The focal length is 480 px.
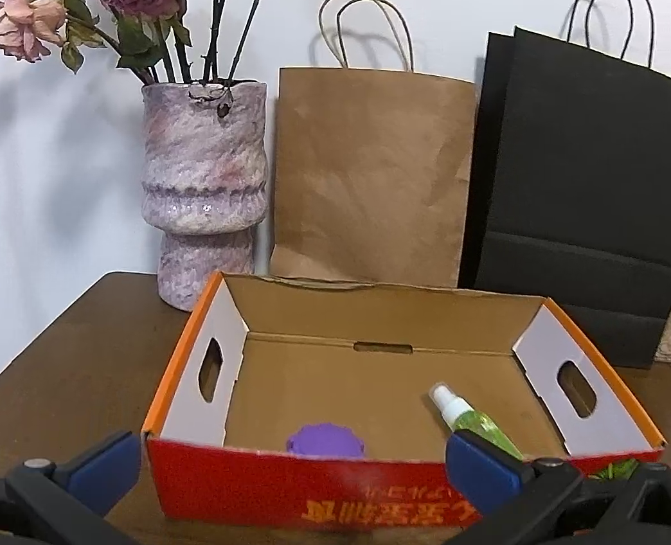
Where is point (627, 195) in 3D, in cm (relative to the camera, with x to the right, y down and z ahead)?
(29.8, -8.4, 41.9)

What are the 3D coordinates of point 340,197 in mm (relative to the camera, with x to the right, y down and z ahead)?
(5, -77, 489)

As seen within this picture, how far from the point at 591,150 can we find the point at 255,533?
1.428ft

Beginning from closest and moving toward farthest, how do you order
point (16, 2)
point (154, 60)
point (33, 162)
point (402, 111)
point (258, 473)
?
point (258, 473)
point (16, 2)
point (154, 60)
point (402, 111)
point (33, 162)

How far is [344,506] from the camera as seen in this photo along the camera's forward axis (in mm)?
245

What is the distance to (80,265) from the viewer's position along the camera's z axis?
60.9cm

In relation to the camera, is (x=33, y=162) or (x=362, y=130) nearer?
(x=362, y=130)

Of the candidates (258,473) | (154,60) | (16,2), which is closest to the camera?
(258,473)

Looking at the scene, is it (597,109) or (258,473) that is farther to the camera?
(597,109)

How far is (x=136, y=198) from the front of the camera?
56.8 cm

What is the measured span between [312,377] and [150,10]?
0.338m

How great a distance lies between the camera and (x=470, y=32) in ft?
1.546

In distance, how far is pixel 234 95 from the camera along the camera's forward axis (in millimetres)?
410

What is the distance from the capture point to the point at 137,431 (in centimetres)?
31.8

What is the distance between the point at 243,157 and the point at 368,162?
0.406 ft

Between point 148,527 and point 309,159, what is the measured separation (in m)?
0.377

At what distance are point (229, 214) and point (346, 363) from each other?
178 millimetres

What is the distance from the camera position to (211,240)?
0.469m

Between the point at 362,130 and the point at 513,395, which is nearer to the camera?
the point at 513,395

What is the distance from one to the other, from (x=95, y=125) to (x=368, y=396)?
0.463 m

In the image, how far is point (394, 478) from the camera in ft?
0.772

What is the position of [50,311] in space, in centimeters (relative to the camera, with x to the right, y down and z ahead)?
(-43.6, 5.3, 64.1)

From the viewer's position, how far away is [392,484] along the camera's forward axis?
9.34 inches
